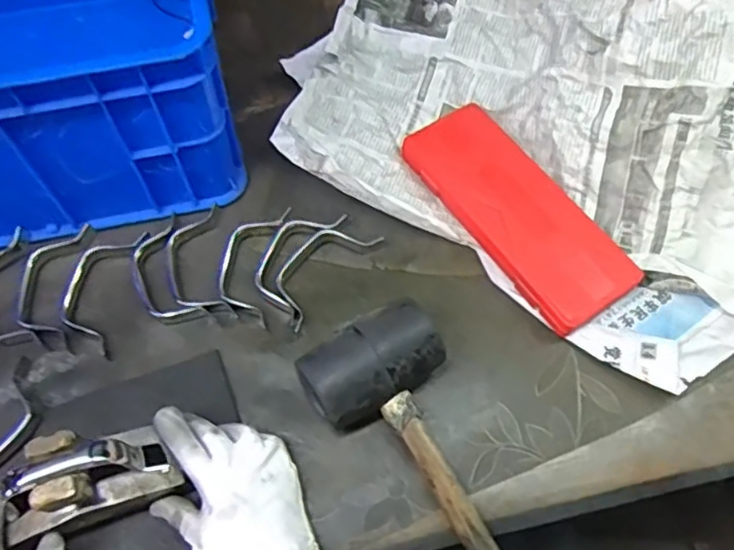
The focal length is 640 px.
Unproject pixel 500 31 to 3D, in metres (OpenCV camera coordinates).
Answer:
(0.146, -0.265, 0.698)

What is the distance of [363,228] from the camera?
63.6cm

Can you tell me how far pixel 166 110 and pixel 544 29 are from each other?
392 mm

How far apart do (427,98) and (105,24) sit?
0.398m

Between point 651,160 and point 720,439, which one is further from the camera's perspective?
point 651,160

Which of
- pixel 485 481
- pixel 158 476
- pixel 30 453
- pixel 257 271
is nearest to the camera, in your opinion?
pixel 30 453

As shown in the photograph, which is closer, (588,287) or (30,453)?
(30,453)

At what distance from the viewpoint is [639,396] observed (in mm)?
568

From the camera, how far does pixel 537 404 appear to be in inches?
22.29

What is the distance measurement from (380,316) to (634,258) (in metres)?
0.267

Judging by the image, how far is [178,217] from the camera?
628 millimetres

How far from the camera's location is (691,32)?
58.6 centimetres

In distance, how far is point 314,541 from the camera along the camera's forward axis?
0.498 m

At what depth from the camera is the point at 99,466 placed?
44.5 cm

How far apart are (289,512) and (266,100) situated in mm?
461

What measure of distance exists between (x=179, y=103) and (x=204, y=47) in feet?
0.175

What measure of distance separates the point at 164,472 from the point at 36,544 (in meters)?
0.099

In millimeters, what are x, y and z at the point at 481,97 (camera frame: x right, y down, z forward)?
(125, -193, 698)

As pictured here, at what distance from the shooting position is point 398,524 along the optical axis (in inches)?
20.56

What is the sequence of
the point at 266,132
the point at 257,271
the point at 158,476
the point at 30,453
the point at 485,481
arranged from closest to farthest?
the point at 30,453 < the point at 158,476 < the point at 485,481 < the point at 257,271 < the point at 266,132

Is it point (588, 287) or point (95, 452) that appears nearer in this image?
point (95, 452)

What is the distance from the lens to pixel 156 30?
81.5 centimetres

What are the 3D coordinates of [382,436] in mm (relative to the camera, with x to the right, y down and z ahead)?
(13, 139, 551)
